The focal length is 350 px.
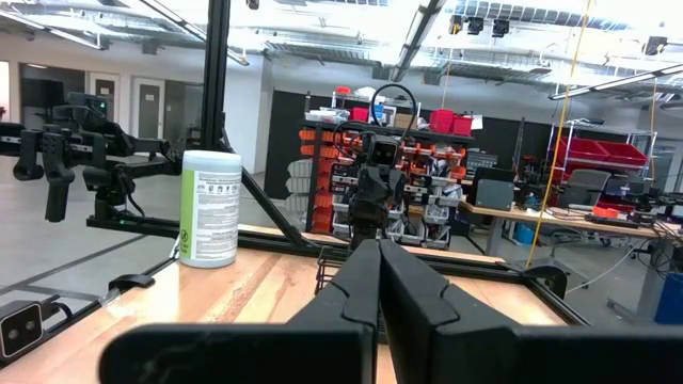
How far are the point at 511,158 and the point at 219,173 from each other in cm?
494.5

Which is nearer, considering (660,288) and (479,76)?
(660,288)

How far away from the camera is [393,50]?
15.686ft

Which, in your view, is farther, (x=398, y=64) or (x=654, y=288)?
(x=398, y=64)

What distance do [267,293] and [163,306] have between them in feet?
0.502

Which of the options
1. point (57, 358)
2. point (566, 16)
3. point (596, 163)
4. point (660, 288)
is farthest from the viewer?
point (596, 163)

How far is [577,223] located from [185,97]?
516.0 centimetres

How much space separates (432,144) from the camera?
91.06 inches

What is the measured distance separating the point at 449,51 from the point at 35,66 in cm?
604.8

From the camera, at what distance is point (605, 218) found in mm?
2280

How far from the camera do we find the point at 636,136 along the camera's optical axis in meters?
4.711

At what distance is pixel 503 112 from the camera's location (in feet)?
16.426

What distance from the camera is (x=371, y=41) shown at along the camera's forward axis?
472.9 cm

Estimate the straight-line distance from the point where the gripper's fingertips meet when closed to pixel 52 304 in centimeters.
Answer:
48.8

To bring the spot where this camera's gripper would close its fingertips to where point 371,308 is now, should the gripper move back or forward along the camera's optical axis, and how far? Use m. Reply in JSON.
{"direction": "back", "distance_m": 0.046}

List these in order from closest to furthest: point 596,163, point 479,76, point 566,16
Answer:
point 566,16 < point 596,163 < point 479,76

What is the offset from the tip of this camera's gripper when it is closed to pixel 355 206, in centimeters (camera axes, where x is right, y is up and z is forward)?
(1.7, -0.9, 63.1)

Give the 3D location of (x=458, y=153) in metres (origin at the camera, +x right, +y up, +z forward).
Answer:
(0.774, 0.274, 2.309)

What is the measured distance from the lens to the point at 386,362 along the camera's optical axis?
0.426 metres

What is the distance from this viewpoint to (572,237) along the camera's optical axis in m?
4.328

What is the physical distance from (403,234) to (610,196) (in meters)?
2.916

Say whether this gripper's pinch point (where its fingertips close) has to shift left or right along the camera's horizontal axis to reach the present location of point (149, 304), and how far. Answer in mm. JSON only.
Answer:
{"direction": "left", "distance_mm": 288}

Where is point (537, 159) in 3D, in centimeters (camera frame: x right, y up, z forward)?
(269.1, 47.6, 473.9)

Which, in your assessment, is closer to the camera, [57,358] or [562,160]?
[57,358]

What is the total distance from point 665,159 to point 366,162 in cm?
591.7

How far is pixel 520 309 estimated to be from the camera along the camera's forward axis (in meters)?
0.621

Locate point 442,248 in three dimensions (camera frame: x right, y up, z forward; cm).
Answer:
(68.3, -37.4, 236.9)
